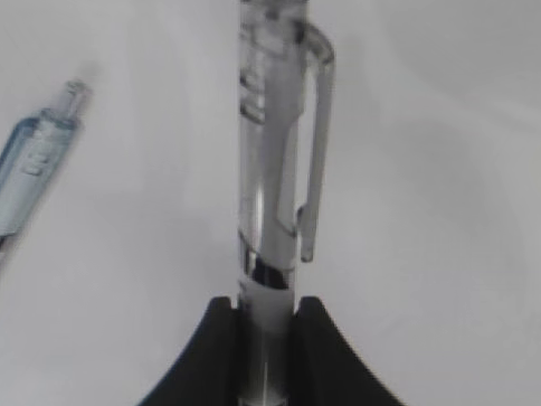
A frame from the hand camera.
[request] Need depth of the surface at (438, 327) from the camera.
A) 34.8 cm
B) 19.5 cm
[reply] B
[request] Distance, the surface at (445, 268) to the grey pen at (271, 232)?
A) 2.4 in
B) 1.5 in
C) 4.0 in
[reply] C
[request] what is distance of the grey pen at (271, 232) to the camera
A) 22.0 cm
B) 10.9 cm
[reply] B
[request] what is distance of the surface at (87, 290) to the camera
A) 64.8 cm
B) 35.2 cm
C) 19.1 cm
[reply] C
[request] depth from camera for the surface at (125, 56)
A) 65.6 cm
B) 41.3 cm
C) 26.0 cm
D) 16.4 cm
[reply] D
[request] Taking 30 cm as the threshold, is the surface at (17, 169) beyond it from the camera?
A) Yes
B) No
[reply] B
